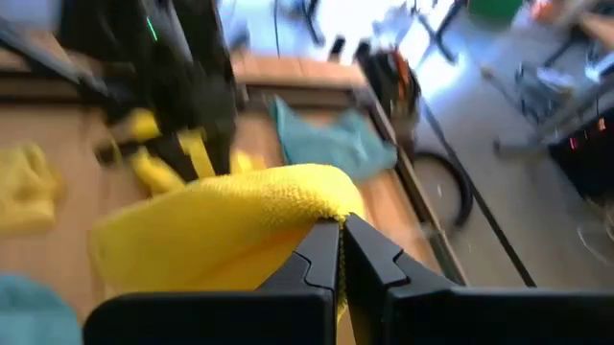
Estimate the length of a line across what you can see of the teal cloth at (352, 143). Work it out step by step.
Actual size: about 24.3 cm
Endpoints: (277, 125), (397, 155)
Size in pixels = sqrt((397 - 277)^2 + (155 - 125)^2) = 124 px
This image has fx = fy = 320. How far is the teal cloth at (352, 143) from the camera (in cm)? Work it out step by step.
Depth = focal length * actual size / size in pixels = 320 * 24.3 / 124 = 62.7 cm
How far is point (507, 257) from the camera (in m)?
1.821
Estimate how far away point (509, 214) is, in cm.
205.1
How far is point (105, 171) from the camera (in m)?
0.458
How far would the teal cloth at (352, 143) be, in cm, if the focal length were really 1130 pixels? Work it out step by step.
Depth = focal length * actual size / size in pixels = 1130 * 24.3 / 124 = 221.4 cm
